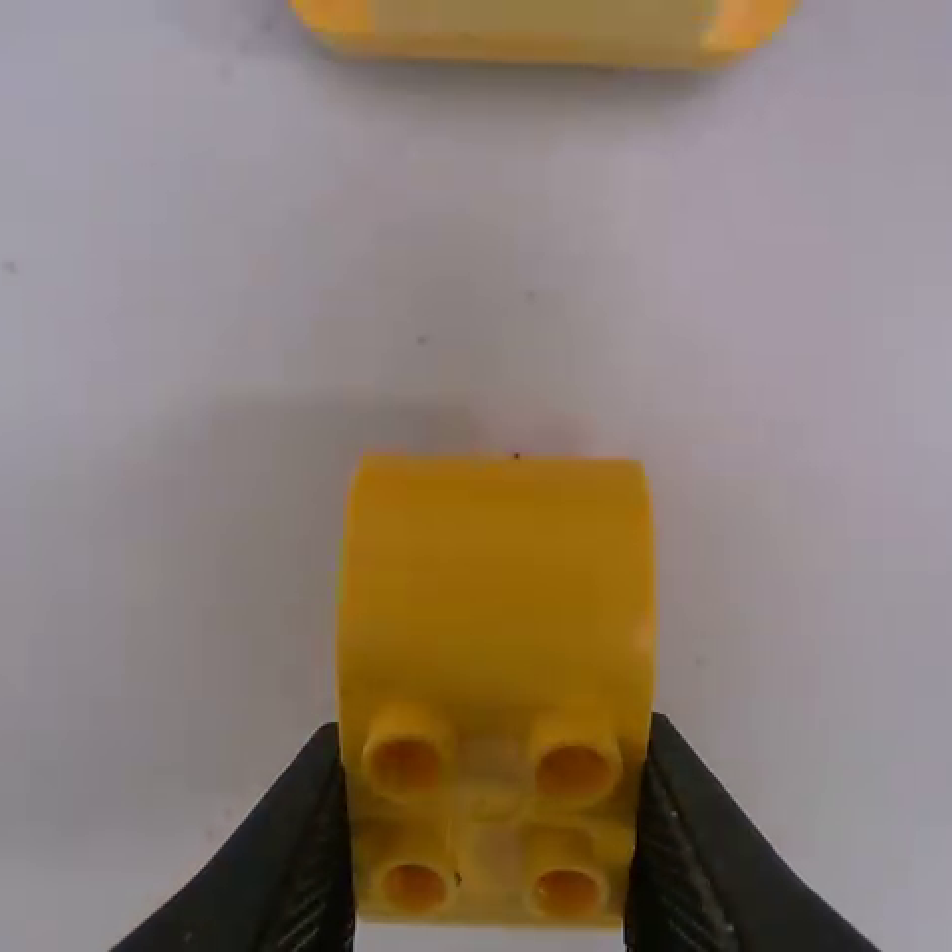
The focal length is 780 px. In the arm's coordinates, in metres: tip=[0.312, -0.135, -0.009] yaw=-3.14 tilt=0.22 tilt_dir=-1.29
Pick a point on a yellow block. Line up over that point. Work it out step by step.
Yellow block: at (496, 576)
Spot straight below the gripper: (491, 764)
Error right in the picture ≈ 0.001 m
Error up in the picture ≈ 0.029 m
Picture right, in the arm's axes = (cos(yaw), sin(yaw)) = (cos(-3.14), sin(-3.14)) = (-1.000, -0.002)
Picture up, in the arm's axes = (-sin(yaw), cos(yaw)) = (0.002, -1.000)
Move = error right × picture right + error up × picture up = 0.001 × (-1.000, -0.002) + 0.029 × (0.002, -1.000) = (-0.001, -0.029) m
Goal = tip + move = (0.312, -0.135) + (-0.001, -0.029) = (0.311, -0.164) m
Length of the move = √((-0.001)² + (-0.029)²) = 0.029 m
Lined up before the move (within 0.02 m)? 0.029 ≥ 0.02, so no
